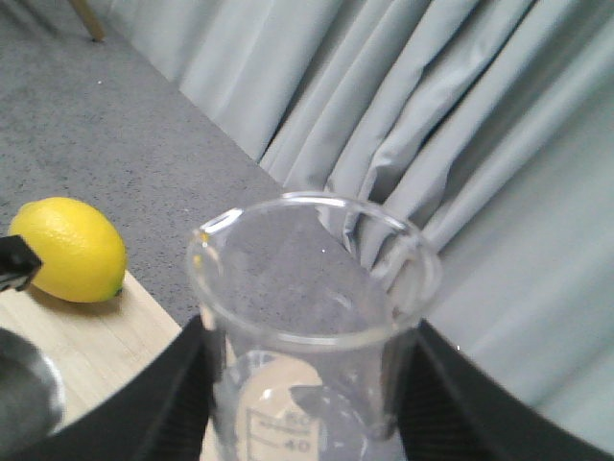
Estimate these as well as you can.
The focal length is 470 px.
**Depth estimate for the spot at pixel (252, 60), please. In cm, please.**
68.4 centimetres

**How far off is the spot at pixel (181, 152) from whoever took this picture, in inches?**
24.7 inches

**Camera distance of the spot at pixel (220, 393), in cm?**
9.2 centimetres

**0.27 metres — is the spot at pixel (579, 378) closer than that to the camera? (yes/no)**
no

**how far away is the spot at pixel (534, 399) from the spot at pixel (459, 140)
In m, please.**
0.341 metres

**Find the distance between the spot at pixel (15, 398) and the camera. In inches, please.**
4.9 inches

